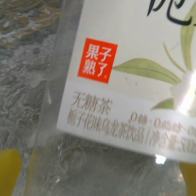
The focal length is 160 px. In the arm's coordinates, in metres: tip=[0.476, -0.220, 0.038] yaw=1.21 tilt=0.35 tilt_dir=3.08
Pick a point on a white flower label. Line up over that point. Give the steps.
White flower label: pixel (140, 81)
Where the gripper would land: (101, 146)
Gap right in the image: about 0.017 m
Gap up in the image: about 0.045 m
Image right, in the arm's axes = (cos(yaw), sin(yaw)) = (cos(1.21), sin(1.21)) = (0.353, 0.936)
Image up, in the arm's axes = (-sin(yaw), cos(yaw)) = (-0.936, 0.353)
Move = gap right * image right + gap up * image up = 0.017 * (0.353, 0.936) + 0.045 * (-0.936, 0.353) = (-0.036, 0.032) m
Goal = tip + move = (0.476, -0.220) + (-0.036, 0.032) = (0.440, -0.188) m
Distance to move = sqrt((-0.036)^2 + 0.032^2) = 0.048 m
Lined up already (within 0.02 m)? 0.048 >= 0.02, so no
